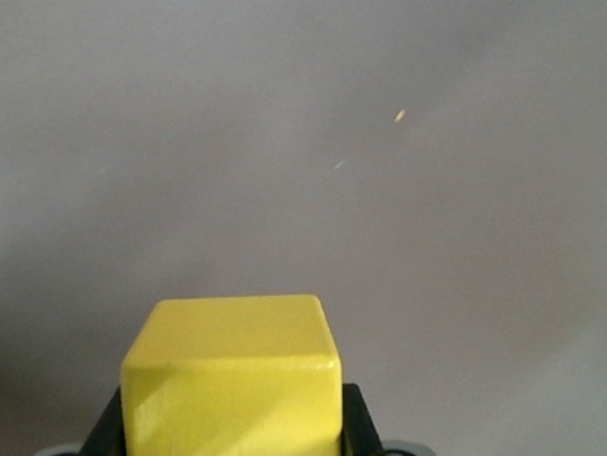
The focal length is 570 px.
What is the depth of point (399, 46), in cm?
31.5
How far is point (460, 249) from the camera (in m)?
0.360
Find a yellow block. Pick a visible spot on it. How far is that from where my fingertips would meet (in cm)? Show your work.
Where the fingertips would meet: at (239, 409), depth ≈ 16.4 cm
Yellow block: at (230, 380), depth ≈ 12.4 cm
Ahead = object depth - fingertip depth = 12.4 - 16.4 = -4.0 cm
Right of the fingertips ≈ 0.1 cm
Down from the fingertips ≈ -2.1 cm
Total distance = √(ahead² + right² + down²) = √((-4.0)² + 0.1² + (-2.1)²) = 4.5 cm
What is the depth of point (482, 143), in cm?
34.2
